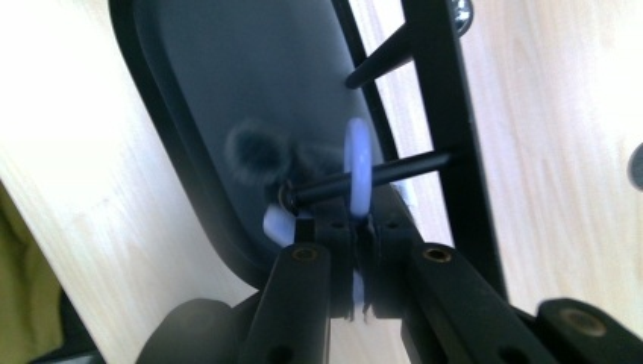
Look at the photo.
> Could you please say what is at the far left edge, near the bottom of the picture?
It appears to be some olive-coloured fabric.
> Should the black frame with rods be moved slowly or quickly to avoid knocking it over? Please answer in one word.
Slowly
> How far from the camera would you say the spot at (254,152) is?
10.3 inches.
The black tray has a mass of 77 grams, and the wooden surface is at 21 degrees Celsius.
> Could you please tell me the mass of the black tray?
77 grams
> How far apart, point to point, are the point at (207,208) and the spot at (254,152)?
2.4 inches.
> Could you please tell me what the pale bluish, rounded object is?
It is a ring looped around a rod.
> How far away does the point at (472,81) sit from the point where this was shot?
10.1 inches.
